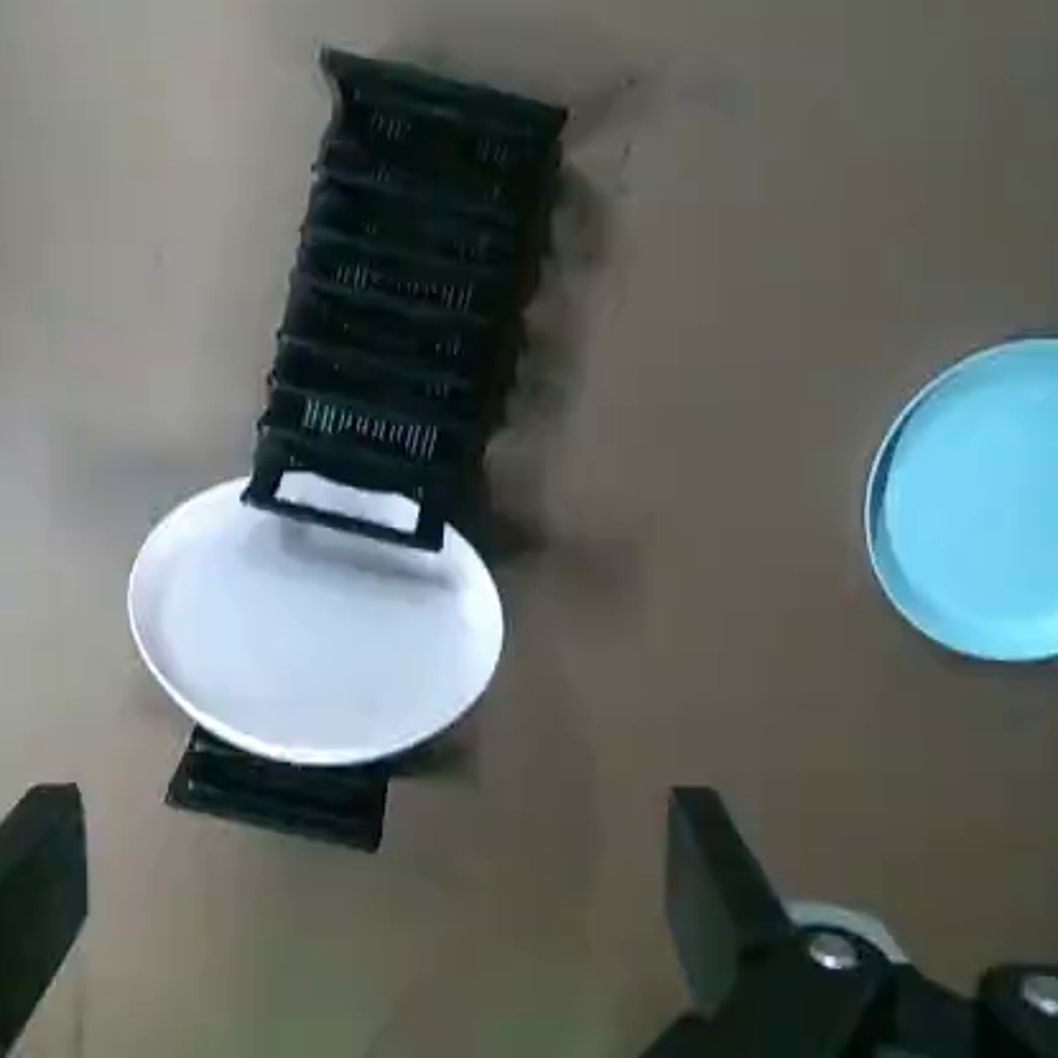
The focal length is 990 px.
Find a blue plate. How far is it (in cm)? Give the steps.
Location: (1031, 498)
Edge pixels: (1031, 340), (1031, 659)
Size in pixels = 659 - 340 = 319 px
True size ~ 18.6 cm
Distance from the camera = focal length * true size / size in pixels = 990 * 18.6 / 319 = 57.7 cm
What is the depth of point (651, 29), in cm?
52.3
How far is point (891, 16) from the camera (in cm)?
52.0
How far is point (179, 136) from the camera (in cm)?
53.8
